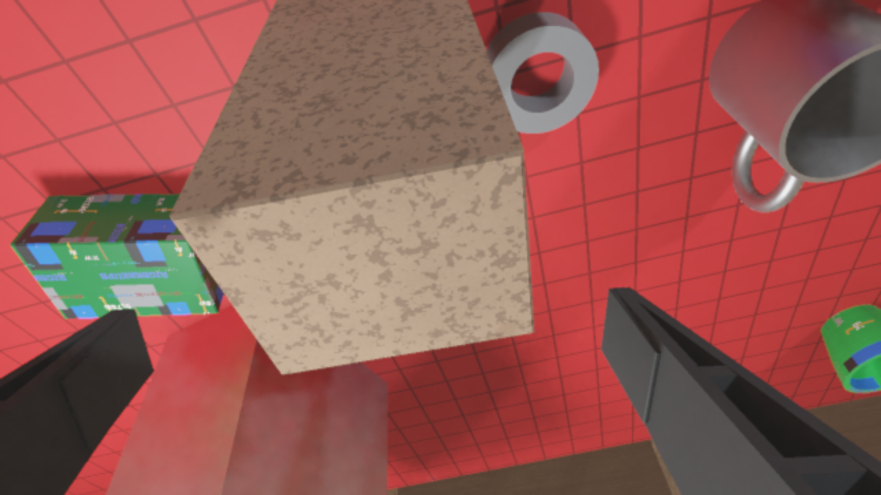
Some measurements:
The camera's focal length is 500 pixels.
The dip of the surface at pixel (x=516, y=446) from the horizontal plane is 0°.
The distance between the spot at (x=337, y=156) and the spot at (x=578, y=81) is 18 centimetres.
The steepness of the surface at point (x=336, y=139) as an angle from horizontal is 90°.
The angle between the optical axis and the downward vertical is 43°.
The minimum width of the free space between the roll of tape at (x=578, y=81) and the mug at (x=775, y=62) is 7 centimetres.
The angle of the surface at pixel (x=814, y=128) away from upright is 1°.
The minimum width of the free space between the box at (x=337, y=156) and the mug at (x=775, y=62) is 13 centimetres.
